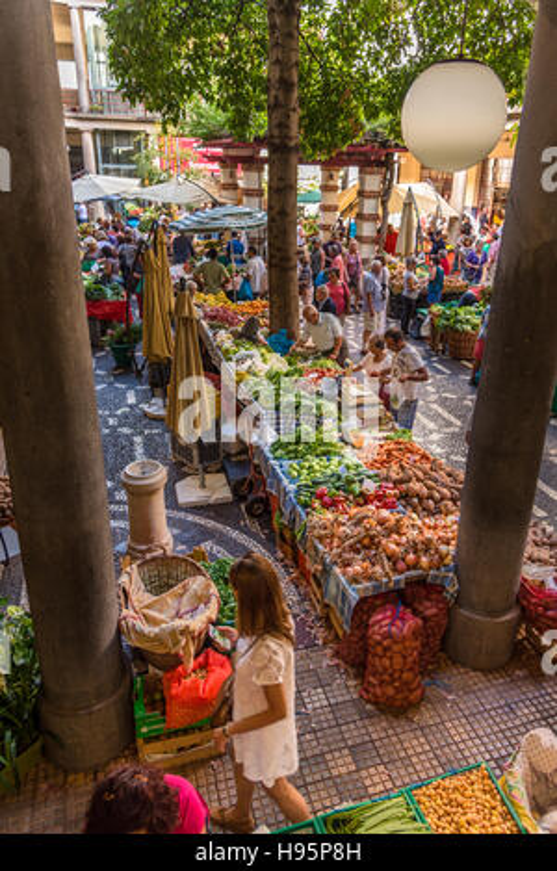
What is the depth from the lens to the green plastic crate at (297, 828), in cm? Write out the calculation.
Edge pixels: (270, 831), (321, 827)
Actual size across the view ≈ 24.0 cm
Size in the image = √((321 − 270)² + (831 − 827)²) = 51 px
Focal length ≈ 630 px
Depth = focal length × actual size ÷ size in the image = 630 × 24.0 ÷ 51 = 296.5 cm
